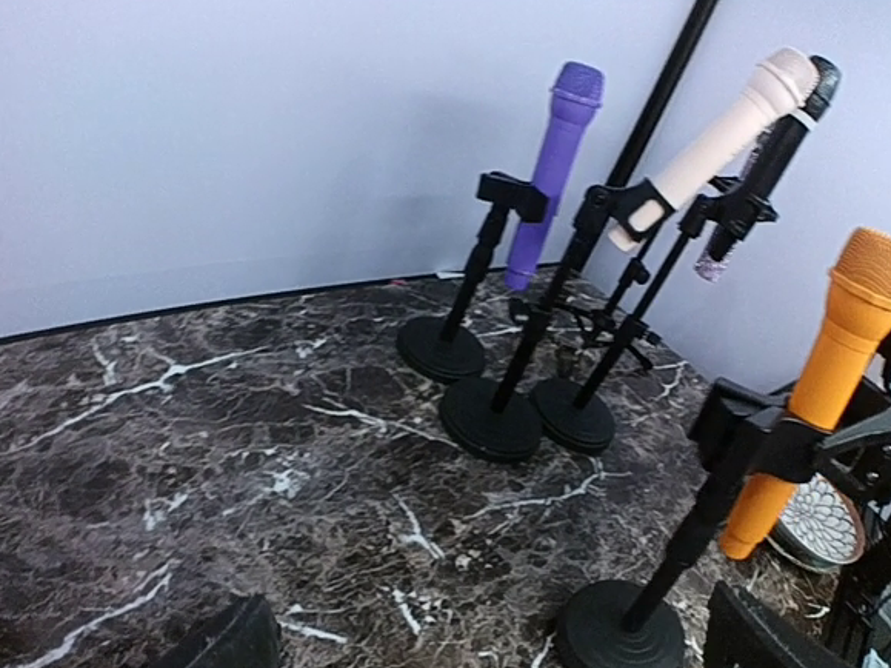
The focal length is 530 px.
To reach the white microphone at (x=780, y=85), the hand has to go right.
The forward distance from the fingertips along the gripper's axis to the white microphone at (x=780, y=85) is 32.4 cm.
In end-effector coordinates, the vertical delta from the gripper's pointing axis to the white microphone at (x=780, y=85) is 14.0 cm up.
